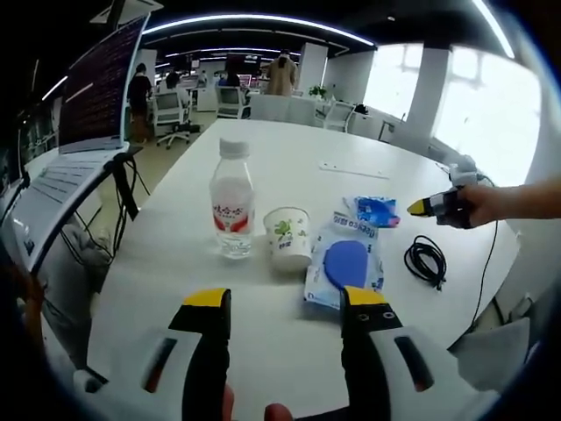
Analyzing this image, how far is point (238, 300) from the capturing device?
0.708ft

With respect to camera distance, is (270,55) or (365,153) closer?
(365,153)

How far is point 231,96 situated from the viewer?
2.278 metres

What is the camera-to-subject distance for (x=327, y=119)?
2.353 m

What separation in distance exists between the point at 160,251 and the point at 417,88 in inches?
149.06

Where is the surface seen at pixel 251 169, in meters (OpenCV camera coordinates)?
(-0.094, -0.107, 0.492)

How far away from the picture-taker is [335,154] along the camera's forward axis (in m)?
0.697

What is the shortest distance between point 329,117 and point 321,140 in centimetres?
183.9

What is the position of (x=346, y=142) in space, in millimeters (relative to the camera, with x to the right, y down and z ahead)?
(322, -351, 896)

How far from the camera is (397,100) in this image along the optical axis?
2.796 m

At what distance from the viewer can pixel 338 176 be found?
1.779ft

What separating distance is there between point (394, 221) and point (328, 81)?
672.9cm

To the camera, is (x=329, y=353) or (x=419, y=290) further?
(x=419, y=290)

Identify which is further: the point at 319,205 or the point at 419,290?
the point at 319,205

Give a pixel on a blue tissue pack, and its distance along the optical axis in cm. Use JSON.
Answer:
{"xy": [375, 210], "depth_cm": 39.3}

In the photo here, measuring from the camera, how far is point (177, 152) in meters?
2.223

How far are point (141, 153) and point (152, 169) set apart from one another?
765 millimetres

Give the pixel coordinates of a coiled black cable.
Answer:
(426, 260)

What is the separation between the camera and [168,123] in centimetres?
209.9
